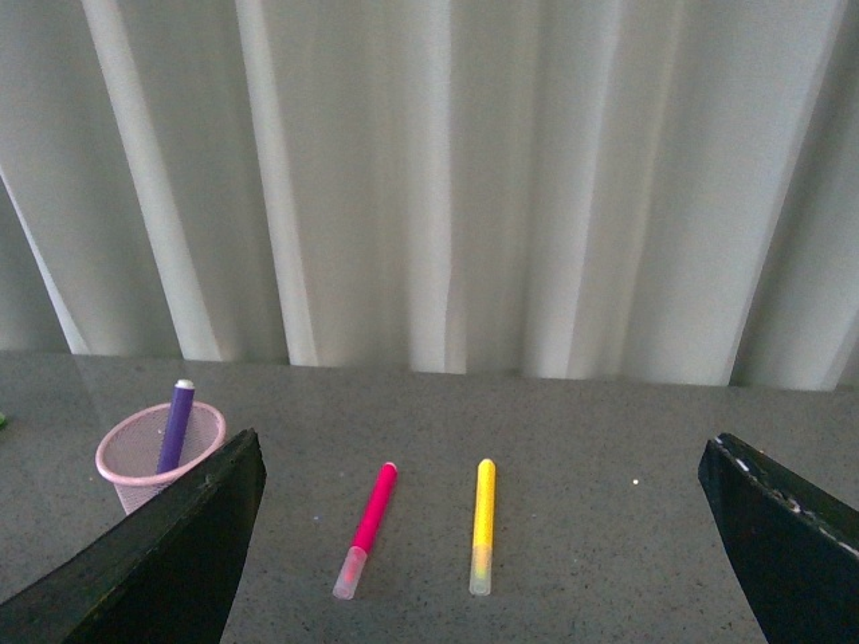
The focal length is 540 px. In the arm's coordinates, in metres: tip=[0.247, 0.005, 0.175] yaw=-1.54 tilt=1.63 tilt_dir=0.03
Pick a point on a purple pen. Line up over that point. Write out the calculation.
Purple pen: at (183, 392)
Where the gripper would land: below the image
Error right in the image ≈ -0.187 m
Error up in the image ≈ 0.235 m
Image right, in the arm's axes = (cos(yaw), sin(yaw)) = (cos(-1.54), sin(-1.54)) = (0.031, -1.000)
Image up, in the arm's axes = (-sin(yaw), cos(yaw)) = (1.000, 0.031)
Move = error right × image right + error up × image up = -0.187 × (0.031, -1.000) + 0.235 × (1.000, 0.031) = (0.229, 0.194) m
New position = tip + move = (0.247, 0.005) + (0.229, 0.194) = (0.476, 0.199) m
Distance to move = √(0.229² + 0.194²) = 0.300 m
Lined up to begin with (within 0.02 m)? 0.300 ≥ 0.02, so no
